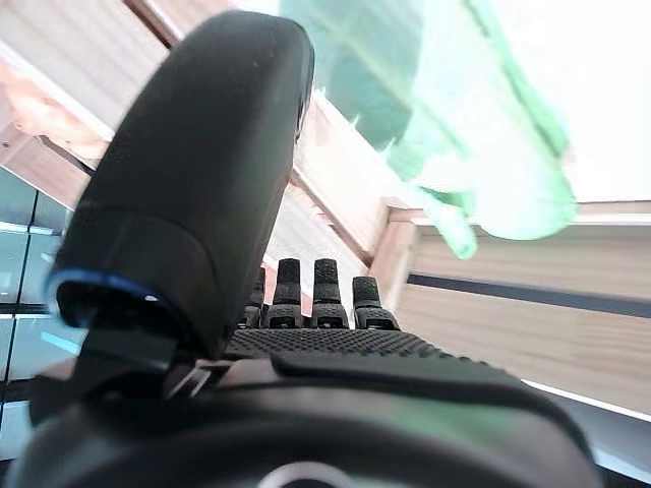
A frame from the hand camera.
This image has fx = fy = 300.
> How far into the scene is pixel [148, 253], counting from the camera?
5.0 cm
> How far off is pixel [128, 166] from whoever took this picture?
5.5 cm
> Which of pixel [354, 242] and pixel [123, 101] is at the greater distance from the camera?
pixel [354, 242]
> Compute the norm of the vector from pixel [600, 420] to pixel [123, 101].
35.3 cm
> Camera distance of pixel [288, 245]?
26.5 cm
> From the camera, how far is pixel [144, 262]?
5.0 cm
